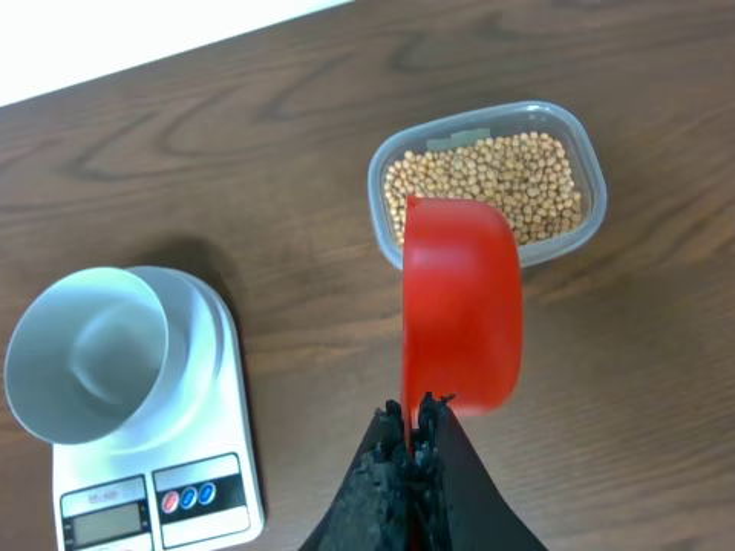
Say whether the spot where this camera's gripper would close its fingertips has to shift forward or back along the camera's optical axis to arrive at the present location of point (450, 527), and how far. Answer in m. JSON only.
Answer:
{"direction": "back", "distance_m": 0.036}

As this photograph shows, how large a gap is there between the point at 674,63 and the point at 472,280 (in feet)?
1.472

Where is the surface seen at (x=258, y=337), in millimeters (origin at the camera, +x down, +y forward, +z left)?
(51, 414, 89)

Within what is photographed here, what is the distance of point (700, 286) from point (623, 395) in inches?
4.16

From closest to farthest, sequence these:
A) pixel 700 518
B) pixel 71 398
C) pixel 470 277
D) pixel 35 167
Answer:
pixel 470 277
pixel 700 518
pixel 71 398
pixel 35 167

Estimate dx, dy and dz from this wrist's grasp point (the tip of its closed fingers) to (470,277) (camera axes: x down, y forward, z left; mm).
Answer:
(-34, 19, -18)

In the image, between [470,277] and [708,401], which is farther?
[708,401]

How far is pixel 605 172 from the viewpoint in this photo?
408mm

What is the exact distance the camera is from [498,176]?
361mm

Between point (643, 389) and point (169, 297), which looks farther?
point (169, 297)

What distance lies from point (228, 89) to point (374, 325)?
283mm

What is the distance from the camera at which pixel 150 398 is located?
332mm

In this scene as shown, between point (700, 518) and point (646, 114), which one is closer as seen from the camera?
point (700, 518)

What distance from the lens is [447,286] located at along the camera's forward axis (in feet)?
0.371

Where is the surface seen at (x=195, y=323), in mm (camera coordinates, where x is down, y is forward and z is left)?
(36, 383, 129)

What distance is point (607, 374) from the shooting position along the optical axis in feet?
1.175

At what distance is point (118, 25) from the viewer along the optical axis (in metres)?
0.480

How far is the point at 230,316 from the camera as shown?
16.01 inches

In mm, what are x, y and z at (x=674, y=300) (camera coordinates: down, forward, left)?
(19, 366, -236)

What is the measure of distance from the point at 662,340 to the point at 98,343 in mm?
429

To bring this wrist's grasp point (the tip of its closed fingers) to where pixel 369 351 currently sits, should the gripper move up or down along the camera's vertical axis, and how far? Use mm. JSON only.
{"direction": "down", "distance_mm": 25}

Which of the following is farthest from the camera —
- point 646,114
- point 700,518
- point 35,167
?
point 35,167

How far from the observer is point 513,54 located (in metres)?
0.457

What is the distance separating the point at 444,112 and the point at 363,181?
3.90 inches

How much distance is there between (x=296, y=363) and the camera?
402 millimetres

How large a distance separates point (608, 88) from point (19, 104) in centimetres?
59.0

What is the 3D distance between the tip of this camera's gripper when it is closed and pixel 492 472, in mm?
292
